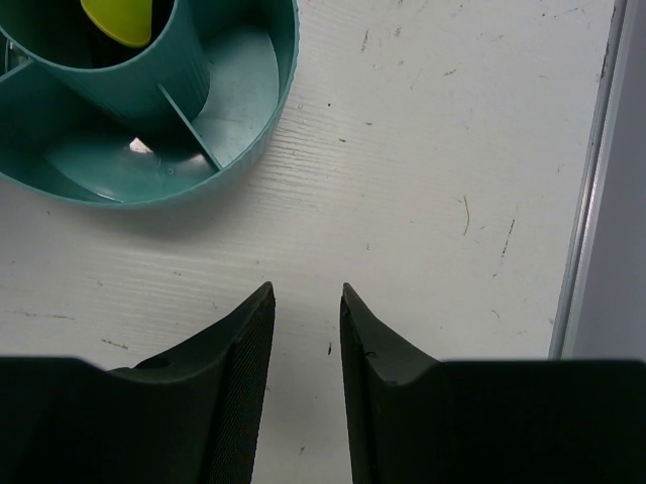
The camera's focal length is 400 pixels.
Seen from the camera, pixel (364, 119) lies at a depth of 10.5 inches.
The image puts pixel (194, 288) at a depth of 10.0 inches.
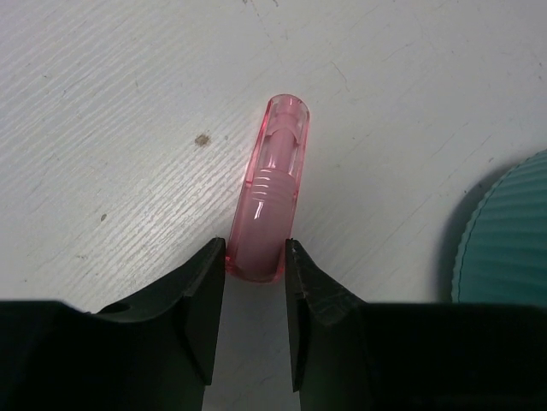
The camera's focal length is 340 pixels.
Seen from the camera, pixel (375, 104) lies at a depth of 6.6 inches.
The image puts pixel (207, 381) at a depth of 4.3 inches.
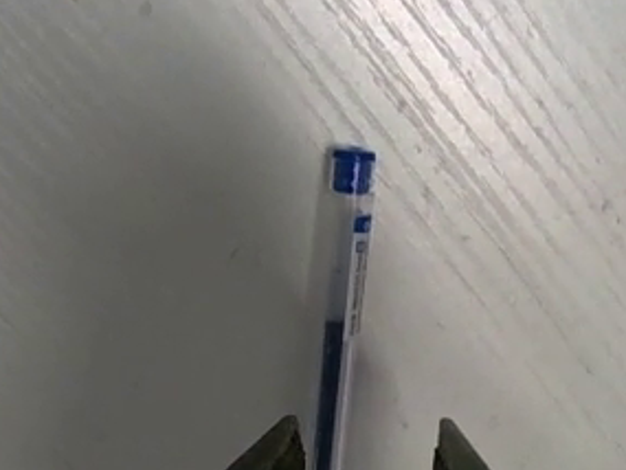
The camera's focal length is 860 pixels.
Seen from the camera, pixel (198, 189) lies at a depth of 6.7 inches.
The image puts pixel (88, 453) at a depth of 7.1 inches.
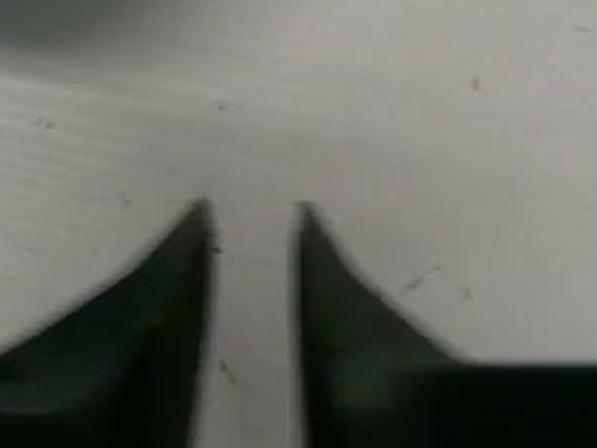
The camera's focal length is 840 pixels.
Seen from the camera, pixel (351, 200) lies at a depth of 9.9 inches.
The image puts pixel (18, 213) at a depth of 9.5 inches.
